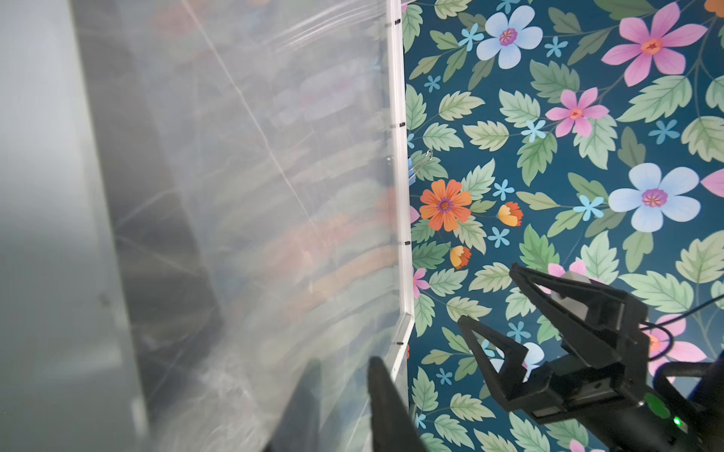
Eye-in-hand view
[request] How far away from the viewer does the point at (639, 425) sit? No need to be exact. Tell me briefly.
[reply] From the lens, the point at (639, 425) is about 18 centimetres away.
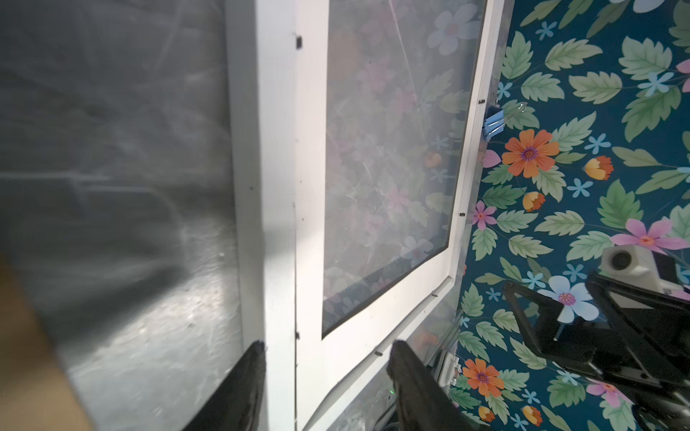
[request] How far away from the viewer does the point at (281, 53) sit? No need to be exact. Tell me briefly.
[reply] From the lens, the point at (281, 53) is about 10 centimetres away.
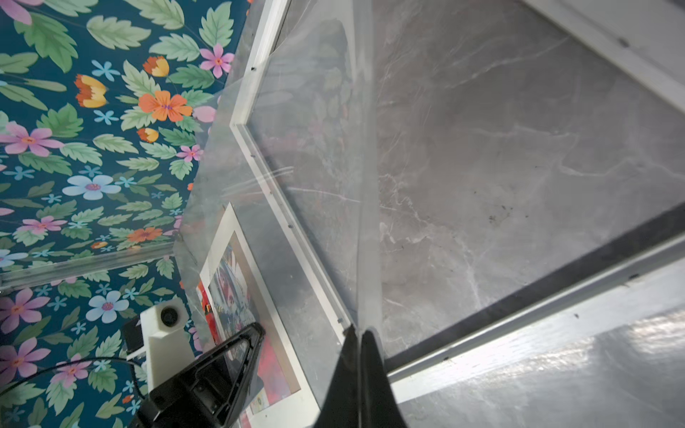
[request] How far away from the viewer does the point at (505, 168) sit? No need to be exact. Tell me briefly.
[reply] From the lens, the point at (505, 168) is about 18 centimetres away.
